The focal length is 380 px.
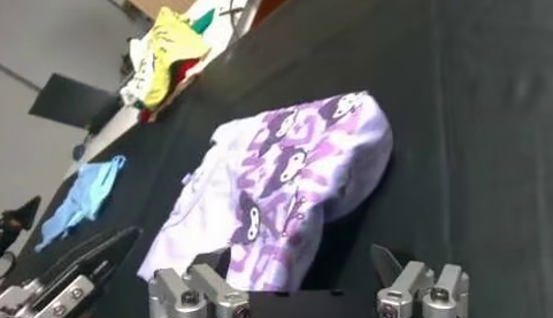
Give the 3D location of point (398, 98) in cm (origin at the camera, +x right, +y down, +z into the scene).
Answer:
(10.0, -5.0, 31.0)

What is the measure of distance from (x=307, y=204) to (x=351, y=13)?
29.5 cm

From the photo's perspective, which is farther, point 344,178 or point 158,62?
point 158,62

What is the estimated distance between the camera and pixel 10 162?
3166 mm

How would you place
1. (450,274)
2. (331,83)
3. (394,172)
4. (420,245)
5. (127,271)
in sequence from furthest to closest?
(127,271) → (331,83) → (394,172) → (420,245) → (450,274)

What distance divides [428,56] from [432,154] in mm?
98

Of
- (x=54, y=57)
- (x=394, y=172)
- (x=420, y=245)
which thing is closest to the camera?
(x=420, y=245)

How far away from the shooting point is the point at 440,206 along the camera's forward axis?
0.753 feet

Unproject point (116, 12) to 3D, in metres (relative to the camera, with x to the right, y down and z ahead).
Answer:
(-1.763, -1.624, 4.235)

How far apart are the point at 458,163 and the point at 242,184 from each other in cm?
16.8

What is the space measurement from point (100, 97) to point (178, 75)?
29.69 inches

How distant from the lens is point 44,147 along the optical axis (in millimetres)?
3341

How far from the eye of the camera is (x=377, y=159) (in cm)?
25.7

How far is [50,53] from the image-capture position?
142.03 inches

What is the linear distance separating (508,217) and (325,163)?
0.356ft

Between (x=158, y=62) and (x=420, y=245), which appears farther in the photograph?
(x=158, y=62)

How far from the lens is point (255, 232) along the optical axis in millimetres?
274

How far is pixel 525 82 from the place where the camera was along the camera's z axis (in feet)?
0.750

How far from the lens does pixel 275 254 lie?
0.794 ft

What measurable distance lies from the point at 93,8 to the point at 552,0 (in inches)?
181.84

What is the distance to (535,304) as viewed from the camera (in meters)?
0.167

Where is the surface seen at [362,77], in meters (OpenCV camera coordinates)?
(0.083, -0.078, 0.363)

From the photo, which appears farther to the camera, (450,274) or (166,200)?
(166,200)
